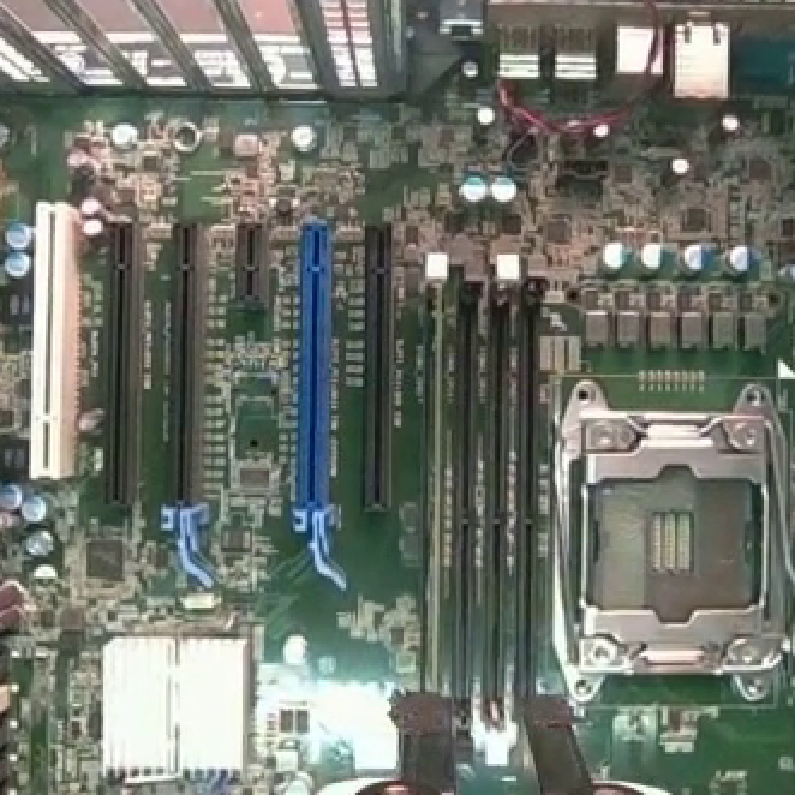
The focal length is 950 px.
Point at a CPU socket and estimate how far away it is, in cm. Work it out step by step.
Position in the image: (673, 565)
Edges: (676, 411), (676, 673)
Size in pixels = 673 - 411 = 262 px
Physical size ≈ 8.5 cm
Depth = focal length * physical size / size in pixels = 950 * 8.5 / 262 = 30.8 cm
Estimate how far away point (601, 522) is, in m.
0.308
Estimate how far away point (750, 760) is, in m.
0.310
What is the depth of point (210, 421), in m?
0.309
